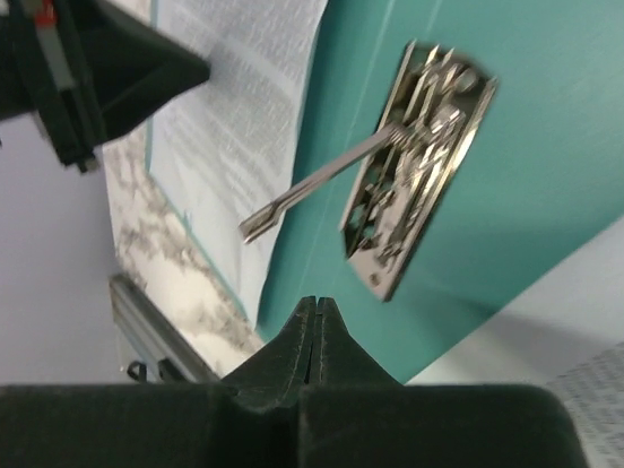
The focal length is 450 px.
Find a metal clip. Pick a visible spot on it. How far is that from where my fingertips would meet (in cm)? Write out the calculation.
Where the fingertips would meet: at (318, 309), depth ≈ 14.9 cm
Metal clip: at (440, 96), depth ≈ 15.1 cm
Forward = object depth - fingertip depth = 15.1 - 14.9 = 0.2 cm
Right of the fingertips ≈ 4.1 cm
Down from the fingertips ≈ -7.2 cm
Straight-line distance = √(forward² + right² + down²) = √(0.2² + 4.1² + (-7.2)²) = 8.3 cm
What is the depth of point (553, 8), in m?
0.12
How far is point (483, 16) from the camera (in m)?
0.14
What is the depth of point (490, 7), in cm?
13.3
